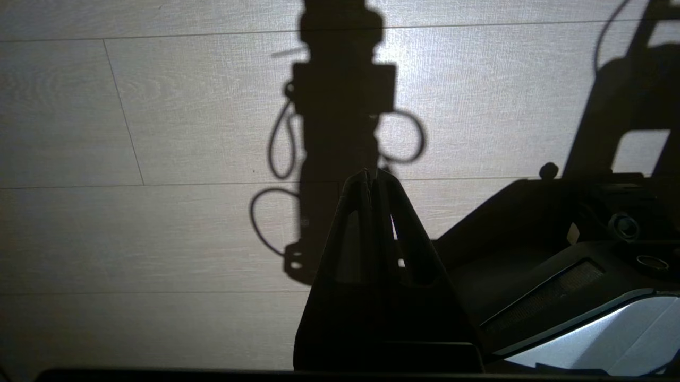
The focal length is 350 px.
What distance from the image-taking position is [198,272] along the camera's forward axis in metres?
0.564

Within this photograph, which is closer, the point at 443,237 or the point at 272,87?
the point at 272,87

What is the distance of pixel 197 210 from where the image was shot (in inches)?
20.42

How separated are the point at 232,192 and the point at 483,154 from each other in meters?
0.356

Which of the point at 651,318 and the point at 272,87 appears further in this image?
the point at 272,87

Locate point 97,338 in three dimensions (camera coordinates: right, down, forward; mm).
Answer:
(-449, 268, 633)

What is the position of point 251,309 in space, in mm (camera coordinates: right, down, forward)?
(-153, 198, 593)

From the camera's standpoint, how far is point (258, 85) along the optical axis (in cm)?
44.4

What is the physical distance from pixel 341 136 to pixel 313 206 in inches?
4.45

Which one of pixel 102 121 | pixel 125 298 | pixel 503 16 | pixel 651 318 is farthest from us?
pixel 125 298

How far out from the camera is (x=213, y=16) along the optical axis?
1.353 ft

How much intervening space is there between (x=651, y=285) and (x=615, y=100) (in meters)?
0.278

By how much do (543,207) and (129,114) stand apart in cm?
59.2

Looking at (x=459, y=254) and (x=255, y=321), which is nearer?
(x=459, y=254)

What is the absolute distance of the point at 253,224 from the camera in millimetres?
525

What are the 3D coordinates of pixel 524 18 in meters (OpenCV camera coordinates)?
(0.215, -0.205, 0.404)

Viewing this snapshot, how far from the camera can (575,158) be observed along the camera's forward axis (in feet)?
1.541

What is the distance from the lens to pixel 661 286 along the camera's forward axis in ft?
0.871

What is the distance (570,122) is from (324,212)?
353mm

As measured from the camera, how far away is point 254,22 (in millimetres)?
414

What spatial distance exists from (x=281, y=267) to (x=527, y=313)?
358 mm

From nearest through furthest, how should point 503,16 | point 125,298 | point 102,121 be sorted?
point 503,16 < point 102,121 < point 125,298

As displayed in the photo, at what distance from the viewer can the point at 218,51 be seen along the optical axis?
1.406 feet
